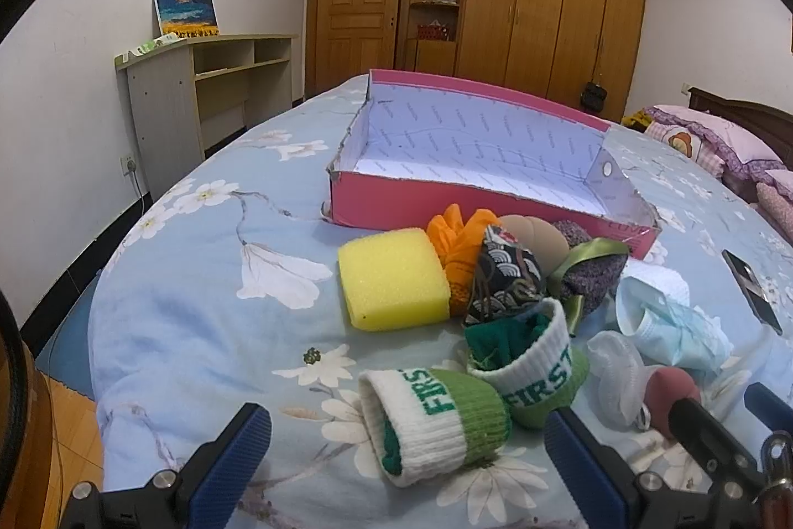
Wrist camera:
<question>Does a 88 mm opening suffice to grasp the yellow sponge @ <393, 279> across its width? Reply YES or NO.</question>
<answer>YES</answer>
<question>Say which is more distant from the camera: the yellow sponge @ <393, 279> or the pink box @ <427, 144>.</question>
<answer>Farther: the pink box</answer>
